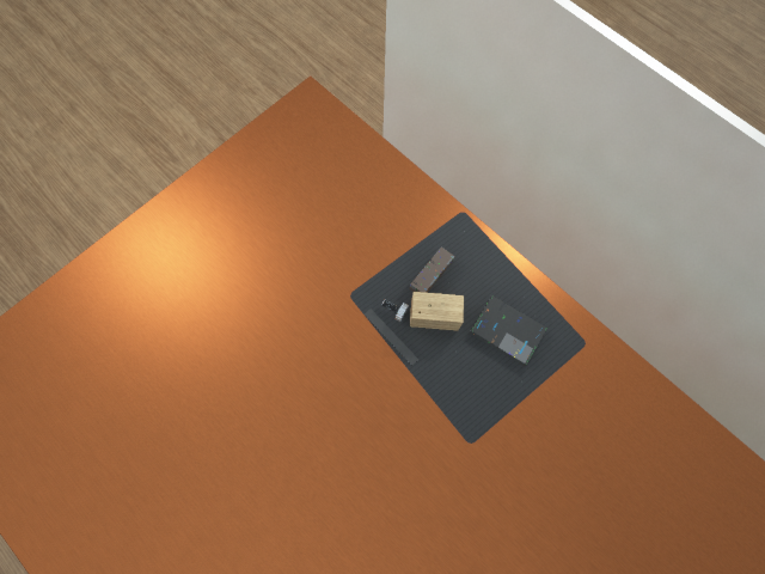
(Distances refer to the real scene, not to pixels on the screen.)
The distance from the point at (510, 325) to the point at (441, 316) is 6.0 in.
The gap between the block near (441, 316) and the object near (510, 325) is 0.9 in.
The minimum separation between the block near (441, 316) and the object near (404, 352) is 1.3 in.
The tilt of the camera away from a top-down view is 19°.
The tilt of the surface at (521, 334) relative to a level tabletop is 0°.
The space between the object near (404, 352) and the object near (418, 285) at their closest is 3.5 in.
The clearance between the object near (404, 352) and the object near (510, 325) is 4.7 in.
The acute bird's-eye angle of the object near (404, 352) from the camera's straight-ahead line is 45°.
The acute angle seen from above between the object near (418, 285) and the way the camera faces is 36°.
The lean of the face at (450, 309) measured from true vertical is 89°.
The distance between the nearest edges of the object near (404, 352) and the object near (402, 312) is 0.8 in.
